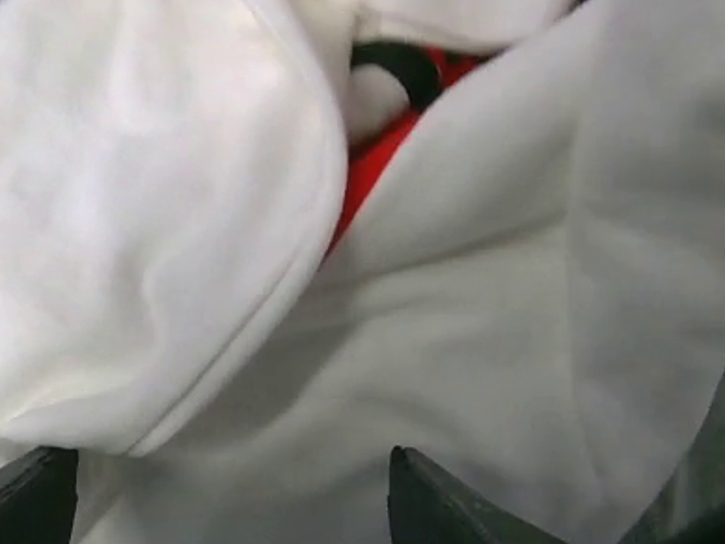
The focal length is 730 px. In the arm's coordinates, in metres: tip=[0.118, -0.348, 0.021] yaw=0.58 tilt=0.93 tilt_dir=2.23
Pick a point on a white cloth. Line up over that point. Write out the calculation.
White cloth: at (45, 230)
Where the gripper would land: (231, 460)
Error right in the image ≈ -0.039 m
Error up in the image ≈ 0.047 m
Image right, in the arm's axes = (cos(yaw), sin(yaw)) = (cos(0.58), sin(0.58)) = (0.836, 0.548)
Image up, in the arm's axes = (-sin(yaw), cos(yaw)) = (-0.548, 0.836)
Move = error right × image right + error up × image up = -0.039 × (0.836, 0.548) + 0.047 × (-0.548, 0.836) = (-0.058, 0.018) m
Goal = tip + move = (0.118, -0.348) + (-0.058, 0.018) = (0.060, -0.330) m
Distance to move = √((-0.058)² + 0.018²) = 0.061 m
Lined up before moving (within 0.02 m)? 0.061 ≥ 0.02, so no
